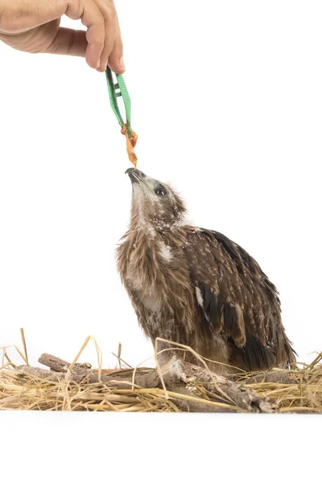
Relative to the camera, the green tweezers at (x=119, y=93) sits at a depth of 1.354 m.
